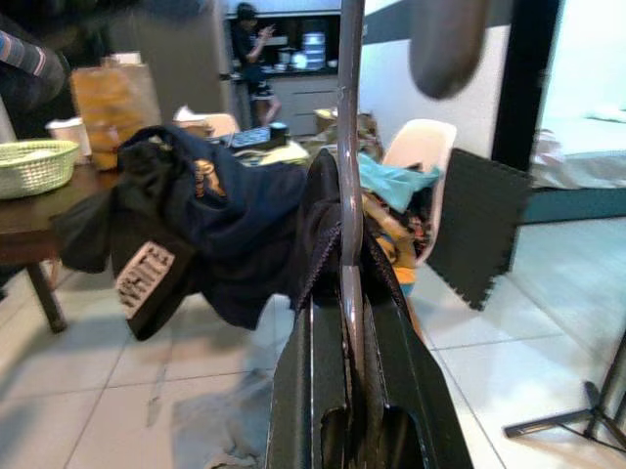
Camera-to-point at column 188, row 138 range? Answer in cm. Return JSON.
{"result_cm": 70.7}
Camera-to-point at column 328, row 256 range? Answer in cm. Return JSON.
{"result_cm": 8.5}
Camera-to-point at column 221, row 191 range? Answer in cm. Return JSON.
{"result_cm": 68.6}
